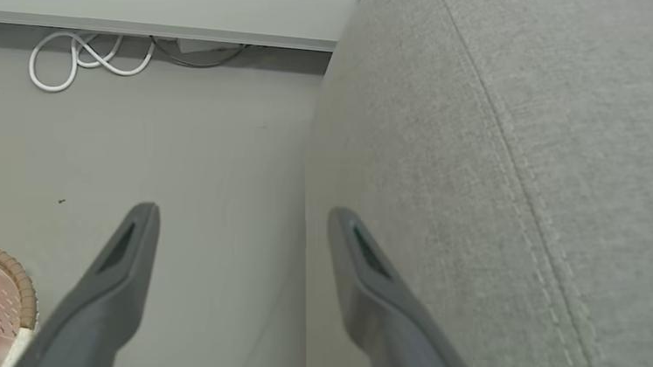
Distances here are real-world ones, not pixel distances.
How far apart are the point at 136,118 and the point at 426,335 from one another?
24.68 inches

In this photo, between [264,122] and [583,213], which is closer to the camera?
[583,213]

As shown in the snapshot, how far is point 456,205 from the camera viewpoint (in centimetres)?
18.8

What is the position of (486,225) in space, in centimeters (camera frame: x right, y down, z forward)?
(5.9, 1.6, 17.4)

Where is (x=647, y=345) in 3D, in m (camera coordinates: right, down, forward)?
(0.089, 0.045, 0.132)

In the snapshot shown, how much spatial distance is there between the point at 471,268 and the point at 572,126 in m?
0.071

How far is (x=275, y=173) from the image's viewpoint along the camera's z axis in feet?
1.976

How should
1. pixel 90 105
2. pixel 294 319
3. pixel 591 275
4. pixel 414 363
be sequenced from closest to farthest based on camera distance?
1. pixel 414 363
2. pixel 591 275
3. pixel 294 319
4. pixel 90 105

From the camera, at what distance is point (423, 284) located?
183mm

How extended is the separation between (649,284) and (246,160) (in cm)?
51.3

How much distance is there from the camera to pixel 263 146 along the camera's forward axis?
63.1 cm

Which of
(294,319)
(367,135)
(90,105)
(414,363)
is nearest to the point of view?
(414,363)

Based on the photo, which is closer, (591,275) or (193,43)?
(591,275)

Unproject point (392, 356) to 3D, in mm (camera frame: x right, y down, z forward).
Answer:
(10, 28, 72)

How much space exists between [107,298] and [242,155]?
548 millimetres

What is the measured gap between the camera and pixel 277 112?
68.5cm

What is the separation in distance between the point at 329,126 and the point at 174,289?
25.5 centimetres

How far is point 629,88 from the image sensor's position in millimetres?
197

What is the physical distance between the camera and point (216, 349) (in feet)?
1.404

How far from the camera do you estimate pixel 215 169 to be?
58.1 cm

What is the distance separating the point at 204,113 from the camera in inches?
25.55

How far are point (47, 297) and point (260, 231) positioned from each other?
25.6 cm
